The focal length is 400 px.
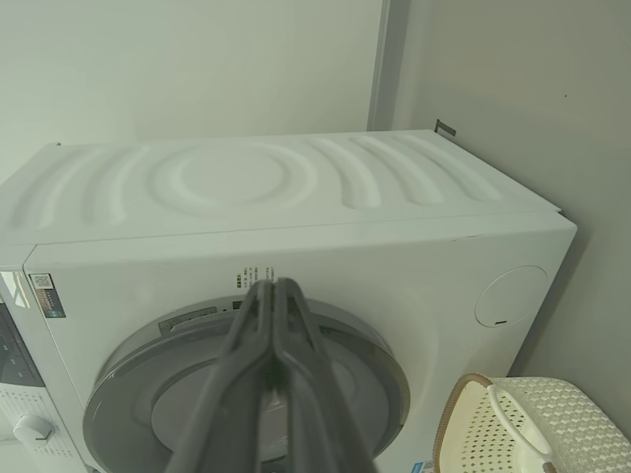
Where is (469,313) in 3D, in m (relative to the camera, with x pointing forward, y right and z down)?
(0.584, 0.215, 0.109)

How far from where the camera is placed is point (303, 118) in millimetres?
1036

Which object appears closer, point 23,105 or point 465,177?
point 465,177

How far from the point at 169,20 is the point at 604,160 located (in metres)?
0.863

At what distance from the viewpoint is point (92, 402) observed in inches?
17.76

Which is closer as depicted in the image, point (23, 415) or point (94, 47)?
point (23, 415)

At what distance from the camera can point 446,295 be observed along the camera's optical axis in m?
0.554

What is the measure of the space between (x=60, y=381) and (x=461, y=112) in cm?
83.3

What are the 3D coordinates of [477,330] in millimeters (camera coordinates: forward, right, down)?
(609, 237, 139)

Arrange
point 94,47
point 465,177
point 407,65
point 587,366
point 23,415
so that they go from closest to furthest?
point 23,415 < point 587,366 < point 465,177 < point 94,47 < point 407,65

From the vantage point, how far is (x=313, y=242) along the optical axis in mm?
470

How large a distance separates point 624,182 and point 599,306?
0.530 ft

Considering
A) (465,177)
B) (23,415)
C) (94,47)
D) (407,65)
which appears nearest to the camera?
(23,415)

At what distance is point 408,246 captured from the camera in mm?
495

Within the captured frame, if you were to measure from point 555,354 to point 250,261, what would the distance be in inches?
19.18

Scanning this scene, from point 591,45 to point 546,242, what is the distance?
0.852ft

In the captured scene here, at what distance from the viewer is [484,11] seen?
74.5 centimetres

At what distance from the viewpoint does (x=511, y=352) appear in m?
0.656

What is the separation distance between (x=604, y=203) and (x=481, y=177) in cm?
18.0

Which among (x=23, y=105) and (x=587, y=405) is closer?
(x=587, y=405)

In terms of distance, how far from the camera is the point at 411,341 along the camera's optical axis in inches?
23.26

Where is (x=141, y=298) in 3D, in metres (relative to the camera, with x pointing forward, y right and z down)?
(0.455, -0.206, 0.073)

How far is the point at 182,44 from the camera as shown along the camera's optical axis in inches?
35.23
